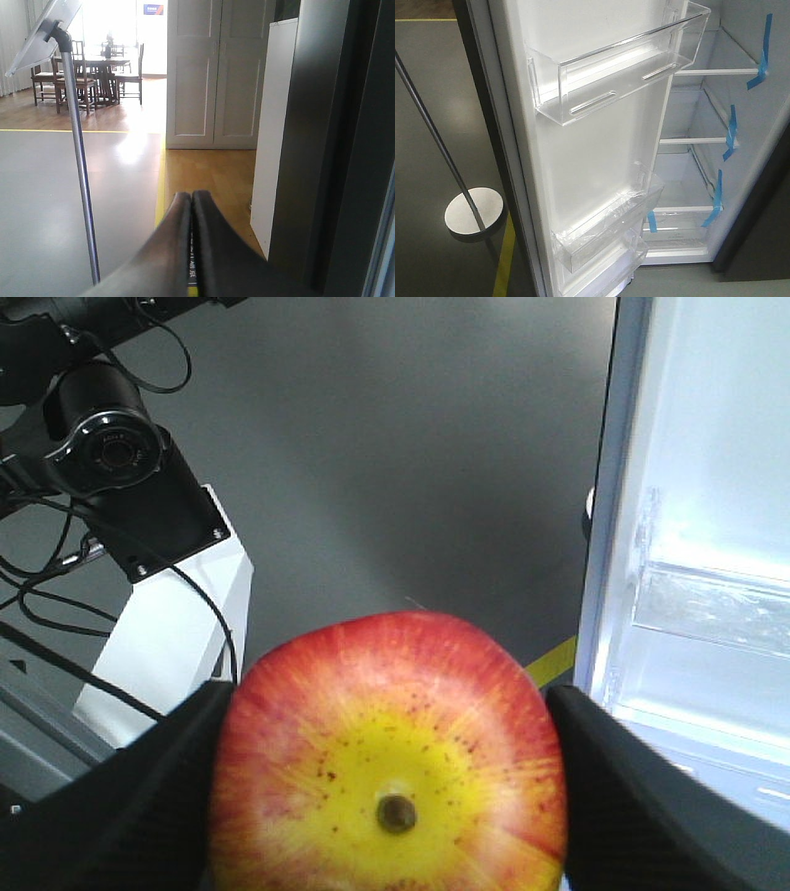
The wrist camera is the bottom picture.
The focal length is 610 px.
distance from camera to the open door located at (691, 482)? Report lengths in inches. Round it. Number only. 17
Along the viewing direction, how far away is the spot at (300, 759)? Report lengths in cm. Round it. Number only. 9
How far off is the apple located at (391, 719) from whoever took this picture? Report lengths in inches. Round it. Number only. 4
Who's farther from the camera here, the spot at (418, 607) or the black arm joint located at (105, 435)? spot at (418, 607)
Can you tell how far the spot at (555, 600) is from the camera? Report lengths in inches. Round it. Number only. 54
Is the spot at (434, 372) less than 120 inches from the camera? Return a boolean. True
